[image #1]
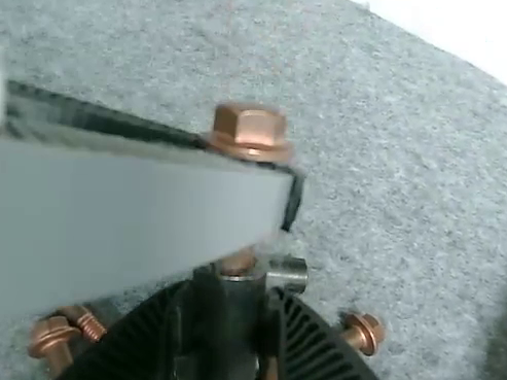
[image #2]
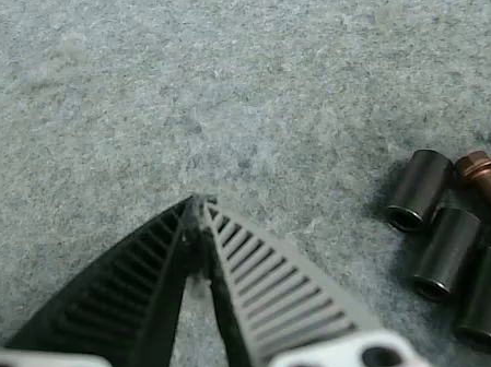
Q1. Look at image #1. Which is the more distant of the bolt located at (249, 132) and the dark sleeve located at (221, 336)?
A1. The dark sleeve.

